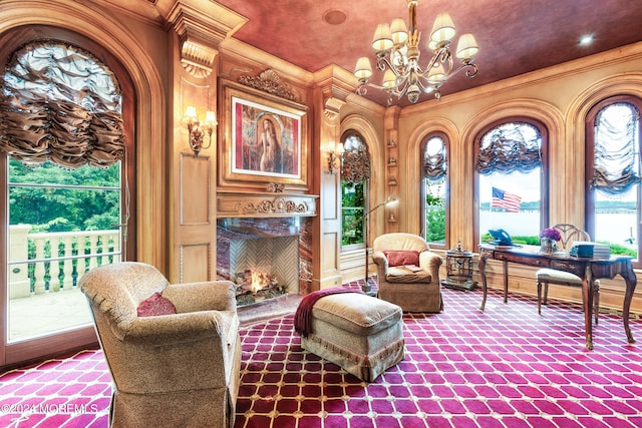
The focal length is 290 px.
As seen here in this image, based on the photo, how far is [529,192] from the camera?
4.76 m

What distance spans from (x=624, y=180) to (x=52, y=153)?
21.3 ft

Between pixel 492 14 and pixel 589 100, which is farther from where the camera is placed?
pixel 589 100

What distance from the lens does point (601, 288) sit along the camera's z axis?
4.00 metres

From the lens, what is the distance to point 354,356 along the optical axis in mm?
2346

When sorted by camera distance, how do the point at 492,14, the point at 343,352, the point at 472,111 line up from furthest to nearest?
the point at 472,111, the point at 492,14, the point at 343,352

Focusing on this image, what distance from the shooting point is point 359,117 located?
553 centimetres

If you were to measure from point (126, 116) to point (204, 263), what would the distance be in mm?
1706

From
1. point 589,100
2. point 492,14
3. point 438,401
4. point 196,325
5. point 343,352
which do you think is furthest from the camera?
point 589,100

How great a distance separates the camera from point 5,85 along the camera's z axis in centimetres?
237

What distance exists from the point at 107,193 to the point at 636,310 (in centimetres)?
641

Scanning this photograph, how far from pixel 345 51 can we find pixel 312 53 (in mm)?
447

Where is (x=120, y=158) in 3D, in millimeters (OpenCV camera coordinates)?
(-2007, -553, 2924)

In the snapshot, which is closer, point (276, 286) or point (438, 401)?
point (438, 401)

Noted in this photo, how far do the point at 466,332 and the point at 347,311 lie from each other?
1.62 m

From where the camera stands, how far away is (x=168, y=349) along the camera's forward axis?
1.62 m

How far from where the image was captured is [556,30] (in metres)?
3.43

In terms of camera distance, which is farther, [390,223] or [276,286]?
[390,223]

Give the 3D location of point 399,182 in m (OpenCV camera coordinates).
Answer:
(1.65, -0.65, 6.11)

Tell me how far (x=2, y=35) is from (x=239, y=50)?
214 cm

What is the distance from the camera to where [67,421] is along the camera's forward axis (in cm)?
187

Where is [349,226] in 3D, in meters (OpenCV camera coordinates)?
(0.54, 0.23, 5.49)

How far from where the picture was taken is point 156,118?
3082 millimetres
